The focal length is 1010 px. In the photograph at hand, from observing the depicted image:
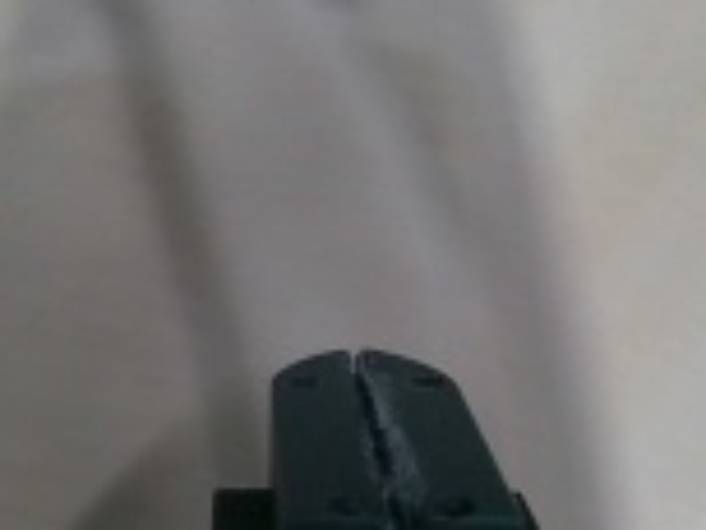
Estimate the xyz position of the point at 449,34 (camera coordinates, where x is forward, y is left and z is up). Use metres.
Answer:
(0.186, -0.017, 0.041)

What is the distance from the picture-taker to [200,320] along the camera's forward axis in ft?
0.485

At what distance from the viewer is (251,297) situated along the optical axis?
5.95 inches

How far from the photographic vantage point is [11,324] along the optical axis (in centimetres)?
14.2

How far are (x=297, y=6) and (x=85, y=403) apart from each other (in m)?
0.084

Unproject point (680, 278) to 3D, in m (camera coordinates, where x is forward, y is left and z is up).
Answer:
(0.167, -0.052, -0.003)

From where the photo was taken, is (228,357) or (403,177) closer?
(228,357)

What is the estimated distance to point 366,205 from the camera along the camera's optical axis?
164mm

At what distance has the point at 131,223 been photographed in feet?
0.506

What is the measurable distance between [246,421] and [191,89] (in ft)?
0.197

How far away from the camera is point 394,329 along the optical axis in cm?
15.3

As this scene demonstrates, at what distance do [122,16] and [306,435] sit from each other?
111mm

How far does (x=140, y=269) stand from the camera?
150 mm

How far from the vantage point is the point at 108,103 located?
165 millimetres

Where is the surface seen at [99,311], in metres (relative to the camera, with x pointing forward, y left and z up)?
(0.145, 0.038, -0.007)

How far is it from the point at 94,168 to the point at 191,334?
0.108 ft

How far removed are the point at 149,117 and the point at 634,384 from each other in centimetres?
8.8

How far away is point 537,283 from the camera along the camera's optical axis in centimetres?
16.2

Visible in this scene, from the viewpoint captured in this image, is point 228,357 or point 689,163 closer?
point 228,357

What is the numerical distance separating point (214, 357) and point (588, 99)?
84 mm
